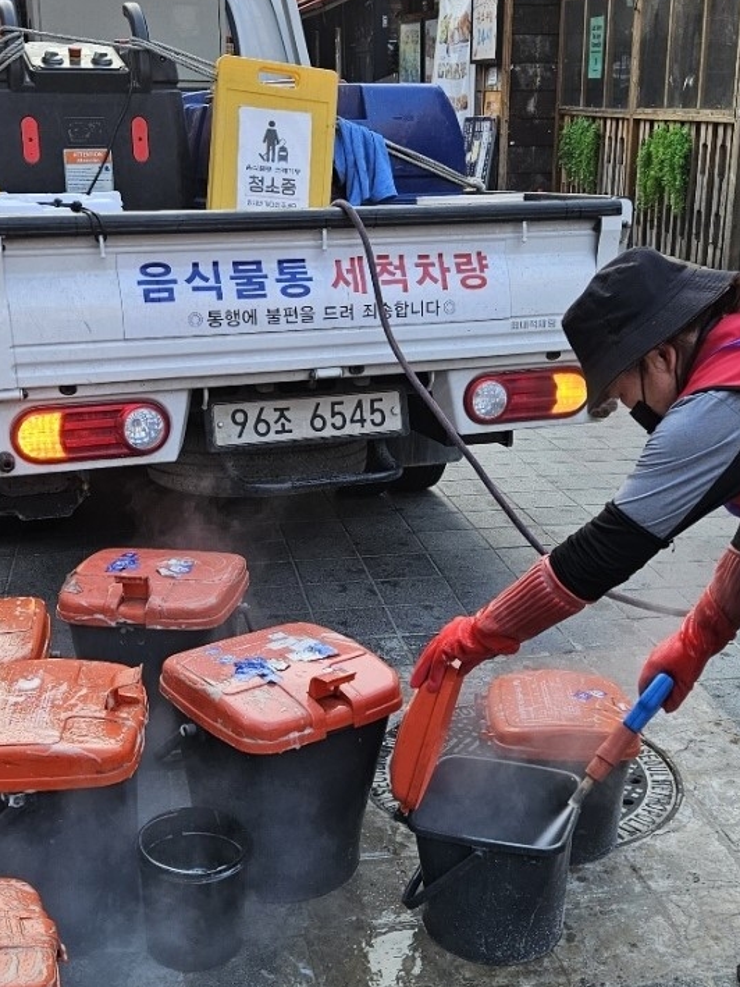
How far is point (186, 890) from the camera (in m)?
2.455
